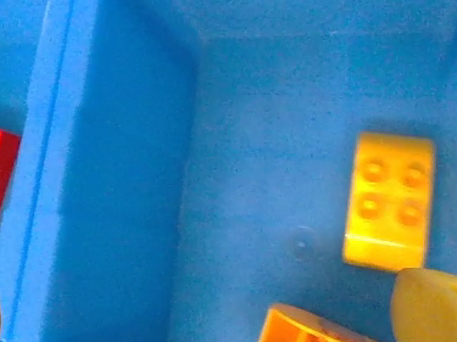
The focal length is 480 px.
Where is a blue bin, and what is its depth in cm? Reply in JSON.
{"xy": [190, 44], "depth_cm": 26.2}
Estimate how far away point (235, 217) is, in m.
0.244
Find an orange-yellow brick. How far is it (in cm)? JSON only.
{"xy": [390, 198], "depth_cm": 20.5}
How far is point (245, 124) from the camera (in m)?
0.256
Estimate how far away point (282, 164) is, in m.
0.245
